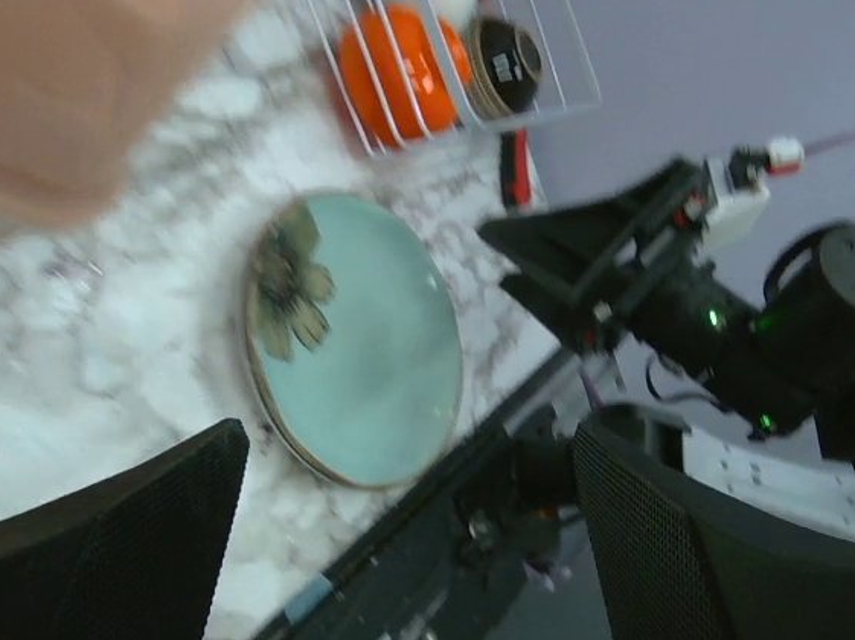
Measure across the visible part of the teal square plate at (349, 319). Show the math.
Actual span ≈ 19.1 cm
Edge pixels: (328, 194), (375, 488)
Span in the image = √((375 - 328)² + (488 - 194)²) = 298 px
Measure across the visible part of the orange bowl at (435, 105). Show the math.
Actual span ≈ 6.7 cm
Edge pixels: (348, 91), (436, 59)
Span in the image = √((436 - 348)² + (91 - 59)²) = 94 px
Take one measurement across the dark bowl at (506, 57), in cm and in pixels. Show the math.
Actual span ≈ 8.5 cm
Edge pixels: (502, 20), (507, 116)
Span in the image = √((507 - 502)² + (116 - 20)²) = 96 px
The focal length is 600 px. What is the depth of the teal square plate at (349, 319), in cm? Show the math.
Depth = focal length × actual span / span in the image = 600 × 19.1 / 298 = 38.5 cm
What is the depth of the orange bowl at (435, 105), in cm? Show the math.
Depth = focal length × actual span / span in the image = 600 × 6.7 / 94 = 42.8 cm
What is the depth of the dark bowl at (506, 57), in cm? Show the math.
Depth = focal length × actual span / span in the image = 600 × 8.5 / 96 = 53.1 cm
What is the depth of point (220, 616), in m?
0.30
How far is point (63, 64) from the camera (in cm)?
12.8
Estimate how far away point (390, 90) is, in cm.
42.2
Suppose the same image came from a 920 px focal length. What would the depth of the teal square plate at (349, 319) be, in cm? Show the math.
Depth = focal length × actual span / span in the image = 920 × 19.1 / 298 = 59.0 cm
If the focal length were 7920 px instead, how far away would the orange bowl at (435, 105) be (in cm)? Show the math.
Depth = focal length × actual span / span in the image = 7920 × 6.7 / 94 = 564.5 cm
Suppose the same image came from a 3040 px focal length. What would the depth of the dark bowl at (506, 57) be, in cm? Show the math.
Depth = focal length × actual span / span in the image = 3040 × 8.5 / 96 = 269.2 cm
